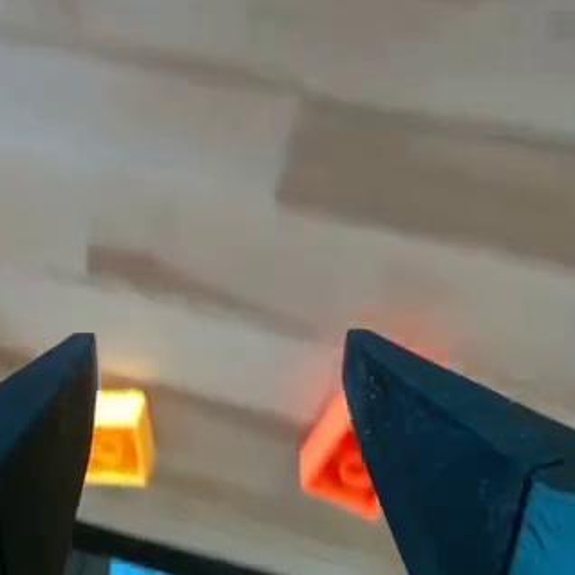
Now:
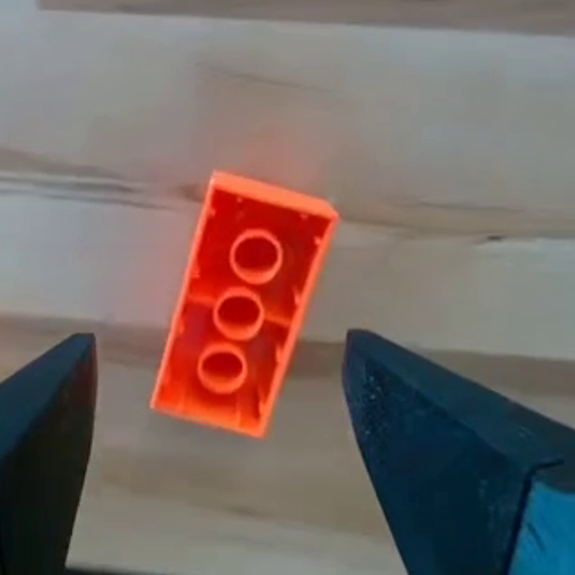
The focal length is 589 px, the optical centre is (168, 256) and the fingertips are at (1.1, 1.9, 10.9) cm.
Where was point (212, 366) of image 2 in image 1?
[350, 468]
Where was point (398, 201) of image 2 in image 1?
[502, 374]
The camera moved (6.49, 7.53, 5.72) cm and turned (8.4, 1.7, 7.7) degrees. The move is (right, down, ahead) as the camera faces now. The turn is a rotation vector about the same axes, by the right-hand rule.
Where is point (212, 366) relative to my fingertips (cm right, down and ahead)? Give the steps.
In image 1: (350, 468)
Lens distortion: small
Without the rotation = (350, 468) rotated by (-8.4, -1.7, -7.7) degrees = (376, 541)
Disparity in y = 541 - 366 = 175 px
Pixels from centre = 541 - 256 = 285 px
Depth = (focal length * move down - pixels from centre * move ahead) / disparity = (589 * 7.53 - 285 * 5.72) / 175 = (4435.17 - 1630.2) / 175 = 2804.97 / 175 = 16.0 cm
Right of the camera = (x - centre x) * depth / focal length = (212 - 168) * 16.0 / 589 = 1.2 cm
Down from the camera = (y - centre y) * depth / focal length = (366 - 256) * 16.0 / 589 = 3.0 cm
Offset = (right, down, depth) - fingertips = (1.2, 3.0, 16.0) - (1.1, 1.9, 10.9) = (0.1, 1.1, 5.1) cm
Between the fingers? no
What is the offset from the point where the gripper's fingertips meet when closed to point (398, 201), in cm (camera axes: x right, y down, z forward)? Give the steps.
In image 1: (502, 374)
Lens distortion: small
Without the rotation = (502, 374) rotated by (-8.4, -1.7, -7.7) degrees = (509, 418)
Disparity in y = 418 - 201 = 217 px
Pixels from centre = 418 - 256 = 162 px
Depth = (focal length * move down - pixels from centre * move ahead) / disparity = (589 * 7.53 - 162 * 5.72) / 217 = (4435.17 - 926.64) / 217 = 3508.53 / 217 = 16.2 cm
Right of the camera = (x - centre x) * depth / focal length = (398 - 168) * 16.2 / 589 = 6.3 cm
Down from the camera = (y - centre y) * depth / focal length = (201 - 256) * 16.2 / 589 = -1.5 cm
Offset = (right, down, depth) - fingertips = (6.3, -1.5, 16.2) - (1.1, 1.9, 10.9) = (5.2, -3.4, 5.3) cm
Between the fingers? no
